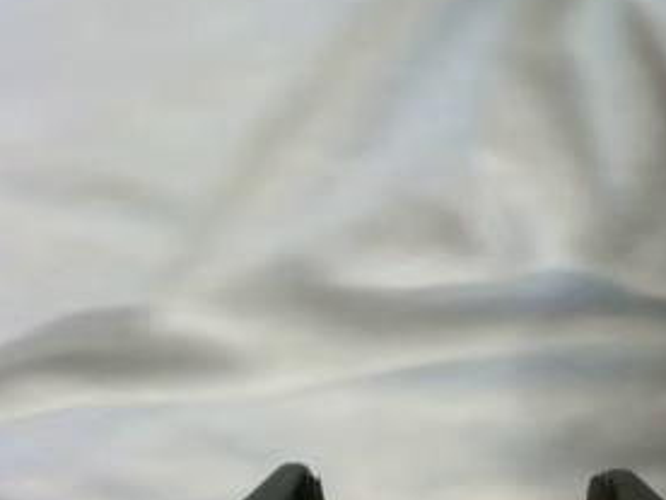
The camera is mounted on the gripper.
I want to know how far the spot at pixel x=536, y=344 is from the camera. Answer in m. 0.181 m
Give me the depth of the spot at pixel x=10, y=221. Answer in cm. 27.3 cm
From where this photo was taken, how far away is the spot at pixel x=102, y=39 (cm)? 23.1 cm
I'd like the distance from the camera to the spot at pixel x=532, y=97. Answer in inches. 6.6 in
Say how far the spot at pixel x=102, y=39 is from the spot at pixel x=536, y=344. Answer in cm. 14.8 cm
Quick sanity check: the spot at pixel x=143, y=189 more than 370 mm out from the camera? no
